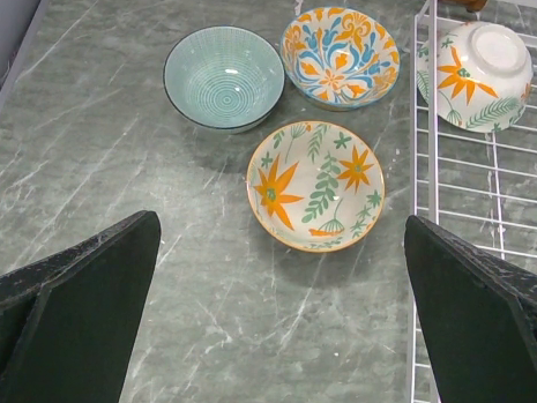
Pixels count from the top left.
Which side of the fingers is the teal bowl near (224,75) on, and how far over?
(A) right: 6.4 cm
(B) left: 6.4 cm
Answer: B
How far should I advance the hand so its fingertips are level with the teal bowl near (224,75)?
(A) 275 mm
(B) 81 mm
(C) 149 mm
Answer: A
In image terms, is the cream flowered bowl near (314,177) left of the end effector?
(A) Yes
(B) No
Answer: B
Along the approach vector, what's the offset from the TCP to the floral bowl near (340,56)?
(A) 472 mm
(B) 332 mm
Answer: B
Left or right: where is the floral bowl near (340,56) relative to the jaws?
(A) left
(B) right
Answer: B
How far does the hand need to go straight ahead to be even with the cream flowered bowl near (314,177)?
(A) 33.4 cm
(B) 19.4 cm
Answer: B
